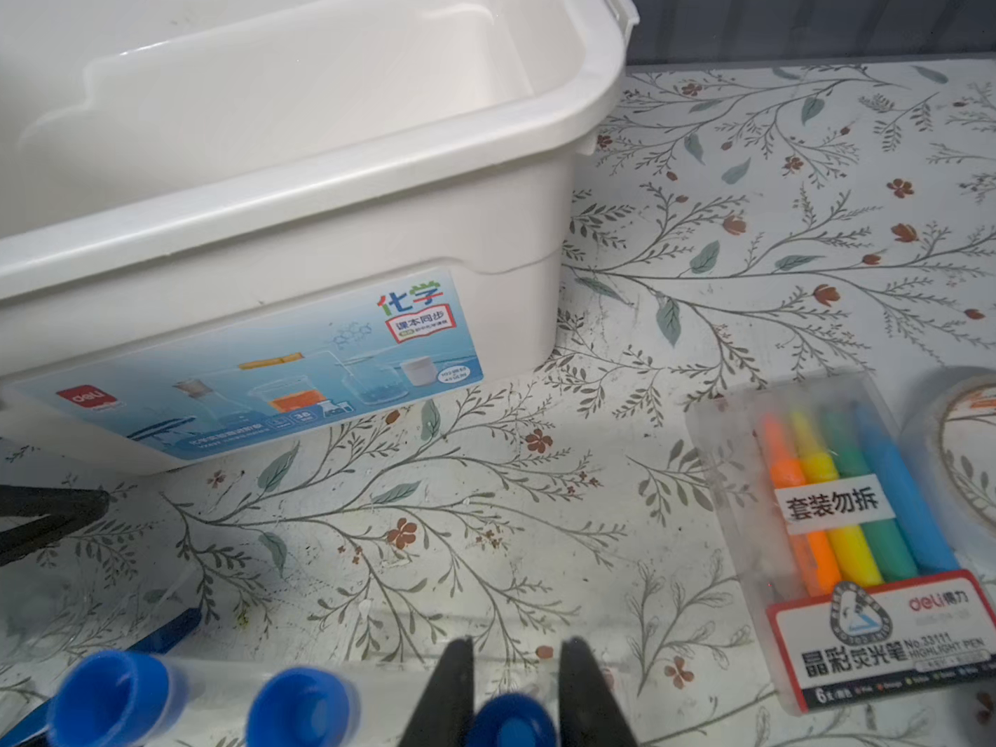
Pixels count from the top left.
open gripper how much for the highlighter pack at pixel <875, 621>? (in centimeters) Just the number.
9.2
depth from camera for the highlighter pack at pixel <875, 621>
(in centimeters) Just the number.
20.3
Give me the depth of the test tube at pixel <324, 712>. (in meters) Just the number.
0.088
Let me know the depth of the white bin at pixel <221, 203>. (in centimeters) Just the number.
13.2
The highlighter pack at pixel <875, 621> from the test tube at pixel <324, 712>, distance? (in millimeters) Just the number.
226
